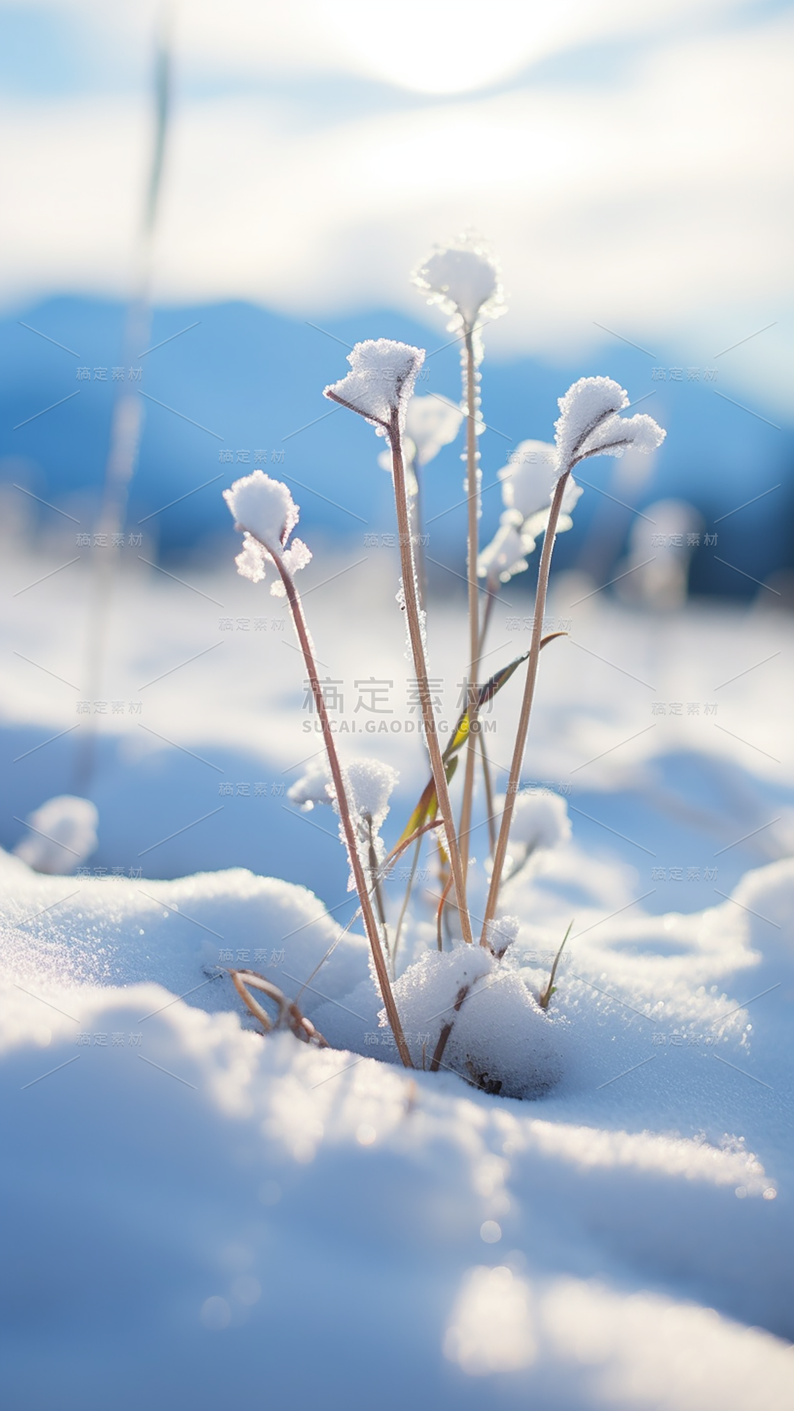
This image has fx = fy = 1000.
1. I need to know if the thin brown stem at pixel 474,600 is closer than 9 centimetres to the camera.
No.
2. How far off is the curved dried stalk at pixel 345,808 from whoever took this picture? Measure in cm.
17.3 centimetres.
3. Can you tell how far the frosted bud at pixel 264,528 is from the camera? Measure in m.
0.162 metres.
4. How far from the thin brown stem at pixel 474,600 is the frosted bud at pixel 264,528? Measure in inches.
2.2 inches.
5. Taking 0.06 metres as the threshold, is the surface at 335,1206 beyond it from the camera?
Yes.
